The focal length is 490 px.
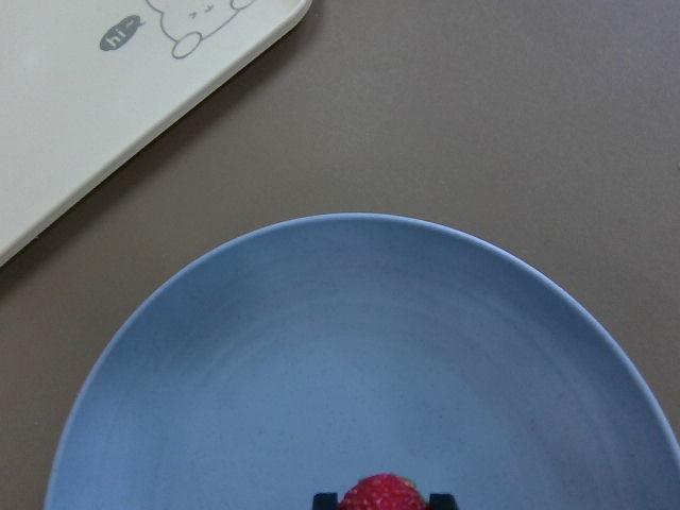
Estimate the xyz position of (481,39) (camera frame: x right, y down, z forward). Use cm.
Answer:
(6.7, -10.1, 23.3)

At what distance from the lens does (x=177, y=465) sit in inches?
7.73

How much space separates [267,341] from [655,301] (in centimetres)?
15.3

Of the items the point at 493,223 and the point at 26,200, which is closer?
the point at 493,223

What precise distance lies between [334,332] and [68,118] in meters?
0.191

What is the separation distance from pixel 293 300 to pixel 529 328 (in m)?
0.091

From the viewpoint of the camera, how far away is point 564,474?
172 mm

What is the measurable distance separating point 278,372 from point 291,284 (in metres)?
0.037

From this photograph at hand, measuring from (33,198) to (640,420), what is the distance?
11.33 inches

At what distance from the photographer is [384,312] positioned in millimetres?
198

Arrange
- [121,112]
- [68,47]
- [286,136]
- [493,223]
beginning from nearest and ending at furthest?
[493,223] < [286,136] < [121,112] < [68,47]

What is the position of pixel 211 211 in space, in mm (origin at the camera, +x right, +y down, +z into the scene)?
(-62, -20, 236)

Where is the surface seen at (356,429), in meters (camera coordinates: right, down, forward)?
(0.006, 0.069, 0.192)

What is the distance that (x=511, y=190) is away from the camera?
210mm

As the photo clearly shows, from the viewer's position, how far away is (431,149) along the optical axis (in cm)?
22.3

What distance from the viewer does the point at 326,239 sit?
0.632ft

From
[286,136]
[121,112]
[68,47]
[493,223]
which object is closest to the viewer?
[493,223]

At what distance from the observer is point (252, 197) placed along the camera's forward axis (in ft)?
0.768

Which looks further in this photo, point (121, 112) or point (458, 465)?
point (121, 112)

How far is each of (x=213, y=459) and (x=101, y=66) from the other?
21.8cm

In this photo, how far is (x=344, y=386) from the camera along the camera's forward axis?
0.197 meters

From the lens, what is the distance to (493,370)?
18.6cm

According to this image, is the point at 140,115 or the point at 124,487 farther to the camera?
the point at 140,115
